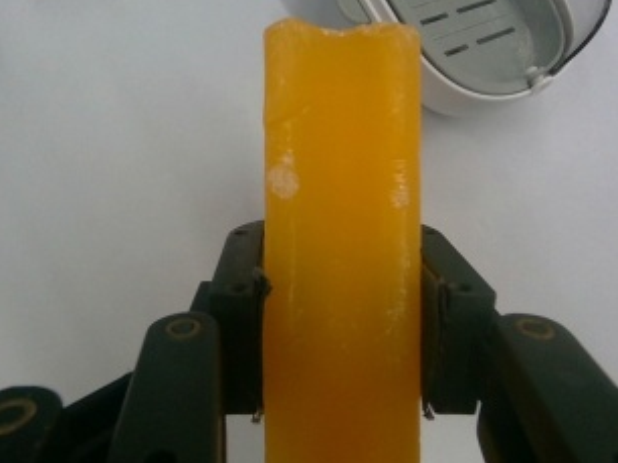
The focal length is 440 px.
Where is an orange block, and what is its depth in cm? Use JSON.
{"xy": [340, 336], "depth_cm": 7.8}
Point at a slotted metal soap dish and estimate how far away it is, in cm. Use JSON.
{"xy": [503, 35], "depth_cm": 19.2}
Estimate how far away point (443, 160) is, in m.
0.214
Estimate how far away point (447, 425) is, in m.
0.198
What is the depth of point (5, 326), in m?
0.199
